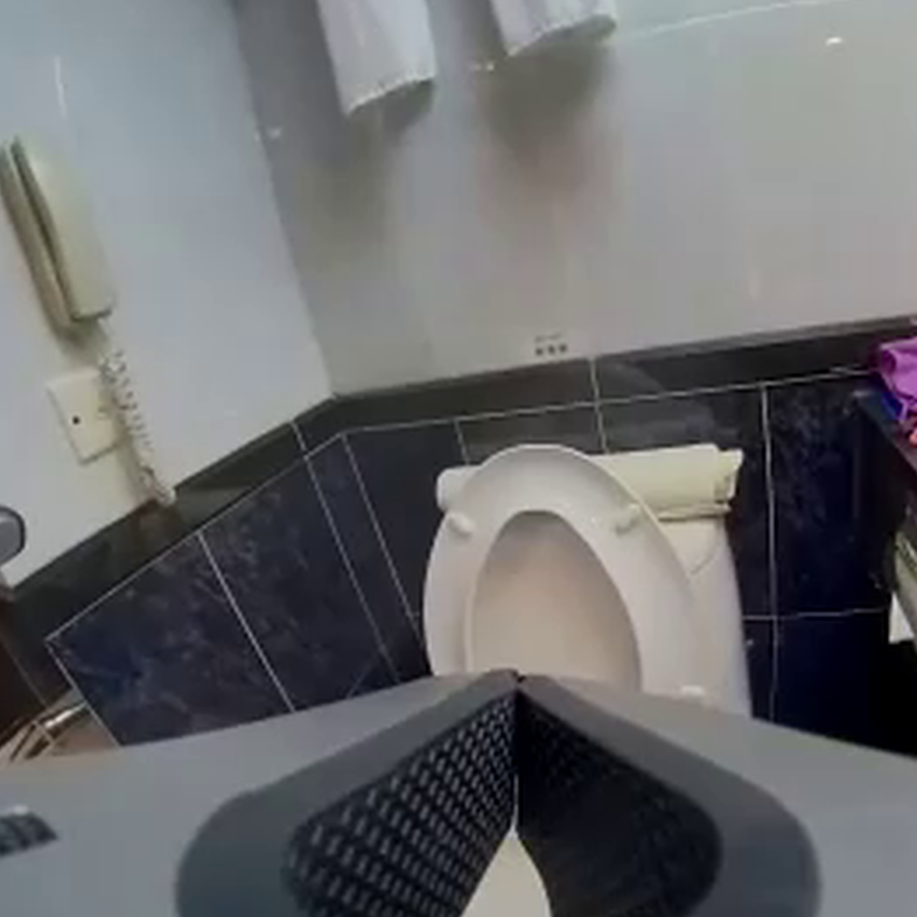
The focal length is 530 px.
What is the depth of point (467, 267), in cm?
74.2
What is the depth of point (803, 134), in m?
0.551
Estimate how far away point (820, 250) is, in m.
0.592
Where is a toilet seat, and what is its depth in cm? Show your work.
Location: (498, 561)
Edges: (431, 554), (686, 575)
Apparent span = √((686 - 431)² + (575 - 554)²) = 256 px
True span ≈ 31.4 cm
Depth = focal length · true span / apparent span = 530 · 31.4 / 256 = 65.0 cm
